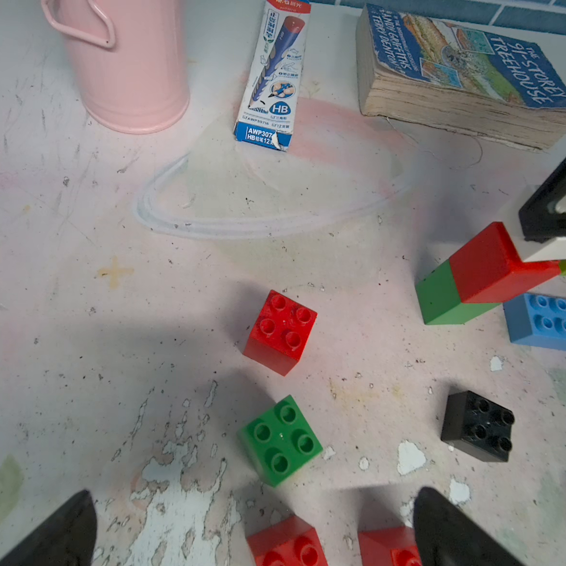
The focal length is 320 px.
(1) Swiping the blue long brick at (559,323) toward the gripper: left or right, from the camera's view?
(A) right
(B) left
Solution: (B)
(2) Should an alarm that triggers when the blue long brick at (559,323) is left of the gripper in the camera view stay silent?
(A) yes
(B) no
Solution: (A)
